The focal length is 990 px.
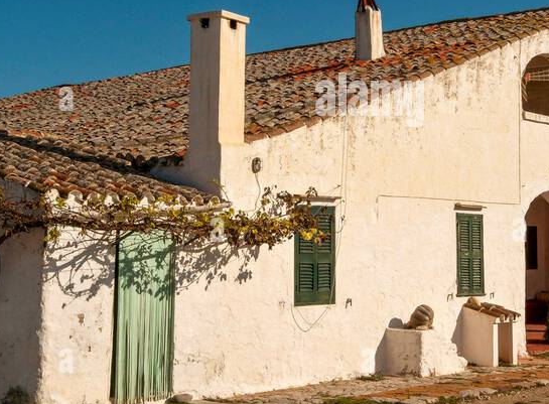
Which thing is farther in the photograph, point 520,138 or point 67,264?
point 520,138

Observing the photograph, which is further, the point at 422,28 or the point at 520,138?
the point at 422,28

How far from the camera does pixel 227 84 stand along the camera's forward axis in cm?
1157

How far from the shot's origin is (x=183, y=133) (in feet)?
45.7

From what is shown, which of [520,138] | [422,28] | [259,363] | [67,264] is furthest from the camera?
[422,28]

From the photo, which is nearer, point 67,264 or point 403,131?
point 67,264

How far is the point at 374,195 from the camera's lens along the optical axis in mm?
13393

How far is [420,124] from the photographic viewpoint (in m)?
14.0

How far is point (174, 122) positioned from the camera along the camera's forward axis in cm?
1531

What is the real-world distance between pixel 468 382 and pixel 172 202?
501cm

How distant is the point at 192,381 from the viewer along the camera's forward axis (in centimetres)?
1137

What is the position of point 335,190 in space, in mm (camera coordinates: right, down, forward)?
(804, -146, 12854)

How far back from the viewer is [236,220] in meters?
11.4

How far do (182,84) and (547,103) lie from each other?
27.1ft

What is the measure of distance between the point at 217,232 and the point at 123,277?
51.7 inches

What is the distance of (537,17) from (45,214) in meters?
11.3

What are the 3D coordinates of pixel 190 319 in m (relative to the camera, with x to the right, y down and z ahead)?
(-0.93, 1.32, 11.36)

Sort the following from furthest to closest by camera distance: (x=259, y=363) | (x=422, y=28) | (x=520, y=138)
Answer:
(x=422, y=28), (x=520, y=138), (x=259, y=363)

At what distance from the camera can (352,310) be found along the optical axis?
13.2 m

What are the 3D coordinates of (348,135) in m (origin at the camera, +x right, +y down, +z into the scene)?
(0.97, -0.88, 12.99)

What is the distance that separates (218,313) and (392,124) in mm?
3838

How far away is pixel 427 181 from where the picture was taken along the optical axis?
46.5ft

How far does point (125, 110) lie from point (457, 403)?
901cm
